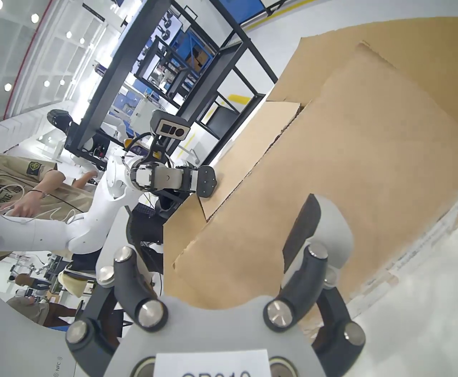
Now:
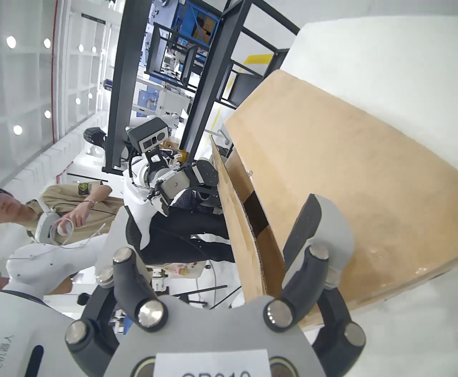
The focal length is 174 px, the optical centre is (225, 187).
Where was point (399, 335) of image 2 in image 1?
hidden
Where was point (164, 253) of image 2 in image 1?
hidden
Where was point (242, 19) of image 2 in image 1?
[236, 59]
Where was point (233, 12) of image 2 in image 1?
[229, 51]
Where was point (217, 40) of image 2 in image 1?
[210, 69]
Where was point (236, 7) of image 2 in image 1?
[233, 47]
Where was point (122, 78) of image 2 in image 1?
[116, 70]
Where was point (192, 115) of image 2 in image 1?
hidden
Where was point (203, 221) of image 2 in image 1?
[157, 231]
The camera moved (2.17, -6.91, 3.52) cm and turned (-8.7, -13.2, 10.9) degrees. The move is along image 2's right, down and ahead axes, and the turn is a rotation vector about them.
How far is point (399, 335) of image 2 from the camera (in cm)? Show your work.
Match in image 1: hidden, so can't triangulate
Estimated depth ≈ 19.5 cm
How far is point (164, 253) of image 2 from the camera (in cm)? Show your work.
Match in image 1: hidden, so can't triangulate
Estimated depth ≈ 91.5 cm
